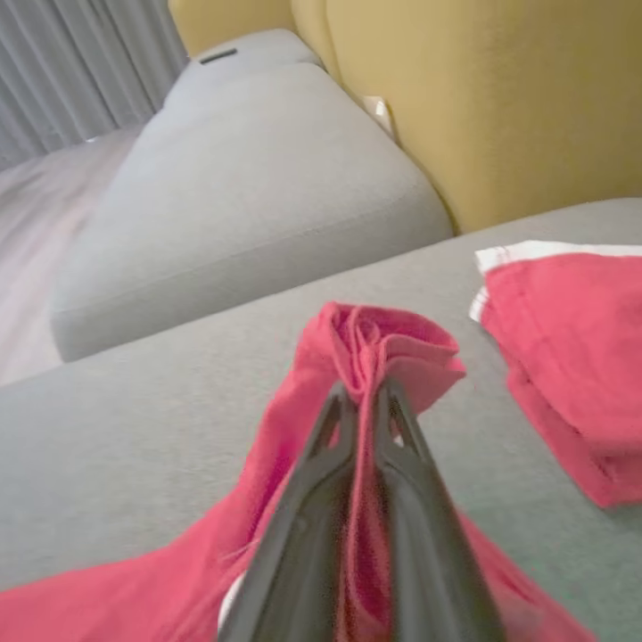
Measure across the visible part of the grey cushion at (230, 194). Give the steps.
True size ≈ 50.7 cm
Edges: (73, 246), (391, 142)
Size in the image = sqrt((391 - 73)^2 + (246 - 142)^2) = 335 px
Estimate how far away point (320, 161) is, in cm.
63.9
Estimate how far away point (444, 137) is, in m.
0.557
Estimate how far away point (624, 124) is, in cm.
46.3
